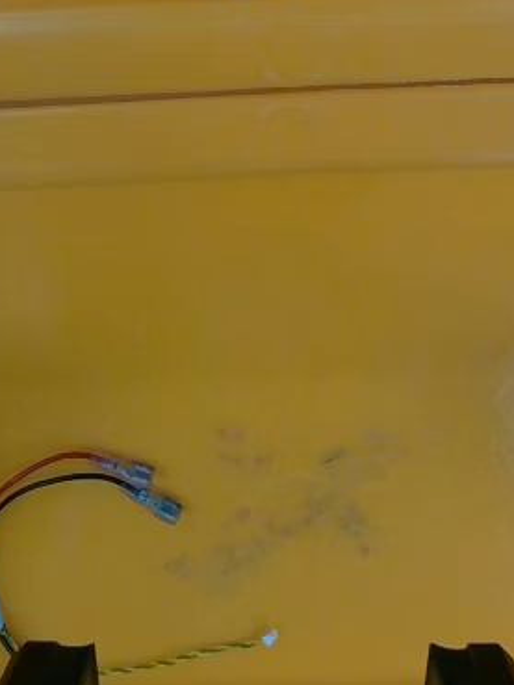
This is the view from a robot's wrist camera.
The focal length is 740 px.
the spot at pixel (424, 452) depth beyond the spot at pixel (346, 80): 11.8 cm
the spot at pixel (373, 184) distance from the spot at pixel (424, 452): 9.3 cm
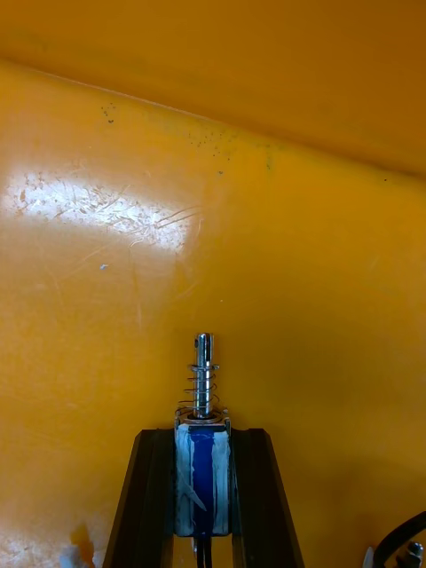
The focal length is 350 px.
the spot at pixel (384, 167) distance from the spot at pixel (301, 154): 2.7 cm
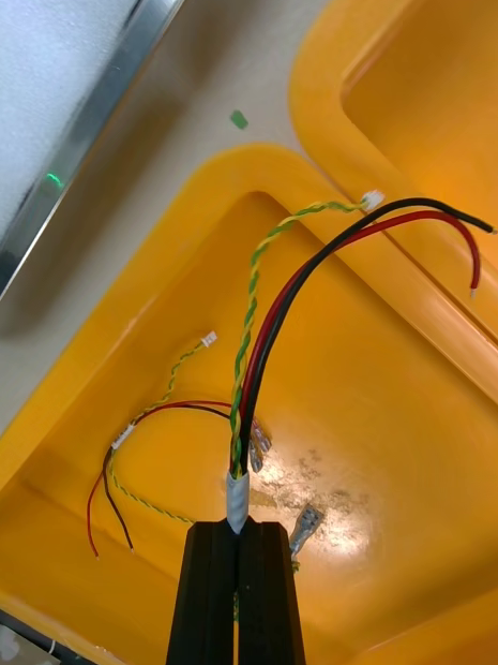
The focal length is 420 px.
the spot at pixel (56, 33) distance from the spot at pixel (331, 648): 44.3 cm
